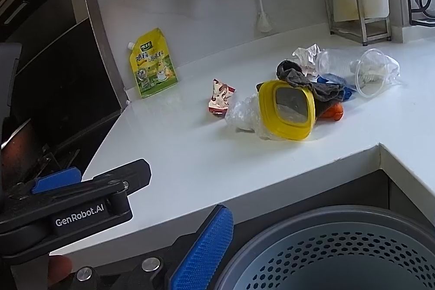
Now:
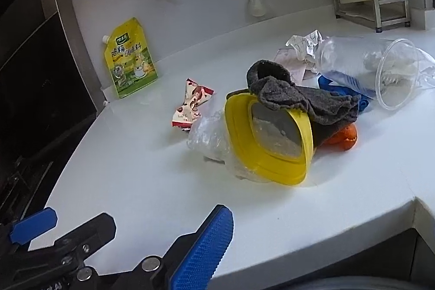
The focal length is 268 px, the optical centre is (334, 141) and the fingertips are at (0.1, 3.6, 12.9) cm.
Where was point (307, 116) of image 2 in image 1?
[312, 94]
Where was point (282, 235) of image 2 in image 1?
[294, 166]
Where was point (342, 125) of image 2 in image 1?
[333, 103]
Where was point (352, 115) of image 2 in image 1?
[340, 97]
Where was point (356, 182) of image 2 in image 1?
[341, 137]
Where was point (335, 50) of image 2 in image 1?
[329, 59]
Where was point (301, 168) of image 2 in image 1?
[306, 129]
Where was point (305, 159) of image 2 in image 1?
[310, 121]
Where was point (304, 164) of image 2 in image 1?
[309, 125]
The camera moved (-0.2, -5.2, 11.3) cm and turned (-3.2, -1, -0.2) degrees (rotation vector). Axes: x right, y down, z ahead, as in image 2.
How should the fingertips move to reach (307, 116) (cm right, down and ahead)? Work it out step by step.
Match in image 1: (312, 94)
Lens distortion: small
With the camera's turn undone = (312, 94) rotated by (3.2, 1, 0.2) degrees = (317, 78)
Parallax in y = 78 - 116 = -38 px
Pixels from centre = 78 - 141 = -63 px
Depth = (focal length * move down - pixels from centre * move ahead) / parallax = (268 * (-5.2) - (-63) * 11.3) / (-38) = (-1393.6 - (-711.9)) / (-38) = -681.7 / (-38) = 17.9 cm
Right of the camera = (x - centre x) * depth / focal length = (307 - 334) * 17.9 / 268 = -1.8 cm
Down from the camera = (y - centre y) * depth / focal length = (116 - 141) * 17.9 / 268 = -1.7 cm
Offset = (right, down, depth) - fingertips = (-1.8, -1.7, 17.9) - (0.1, 3.6, 12.9) = (-1.9, -5.3, 5.0) cm
Is that point where the fingertips would close? no
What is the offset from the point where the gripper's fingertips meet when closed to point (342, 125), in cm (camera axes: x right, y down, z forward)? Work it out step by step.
Match in image 1: (333, 103)
Lens distortion: small
With the camera's turn undone = (333, 103) rotated by (3.2, 1, 0.2) degrees = (338, 88)
Parallax in y = 88 - 125 = -37 px
Pixels from centre = 88 - 141 = -53 px
Depth = (focal length * move down - pixels from centre * move ahead) / parallax = (268 * (-5.2) - (-53) * 11.3) / (-37) = (-1393.6 - (-598.9)) / (-37) = -794.7 / (-37) = 21.5 cm
Right of the camera = (x - centre x) * depth / focal length = (342 - 334) * 21.5 / 268 = 0.6 cm
Down from the camera = (y - centre y) * depth / focal length = (125 - 141) * 21.5 / 268 = -1.3 cm
Offset = (right, down, depth) - fingertips = (0.6, -1.3, 21.5) - (0.1, 3.6, 12.9) = (0.5, -4.9, 8.6) cm
Is that point where the fingertips would close? no
